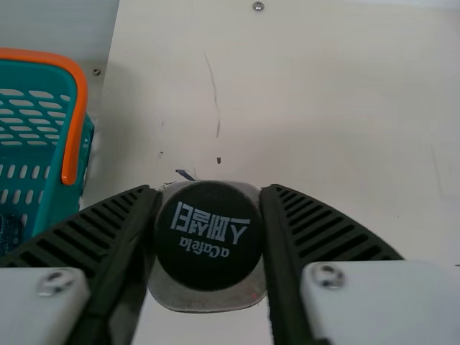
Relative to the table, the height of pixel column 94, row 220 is 6.7 inches.
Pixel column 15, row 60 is 1.7 inches above the table.
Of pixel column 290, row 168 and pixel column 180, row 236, pixel column 290, row 168 is lower.
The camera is 10.6 inches above the table.
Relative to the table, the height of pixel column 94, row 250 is 7.2 inches.
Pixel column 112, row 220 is 6.7 inches above the table.
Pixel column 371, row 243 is 7.3 inches above the table.
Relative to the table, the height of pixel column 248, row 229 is 6.7 inches.
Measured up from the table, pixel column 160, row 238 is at 6.7 inches.
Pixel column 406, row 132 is 0.0 inches above the table.
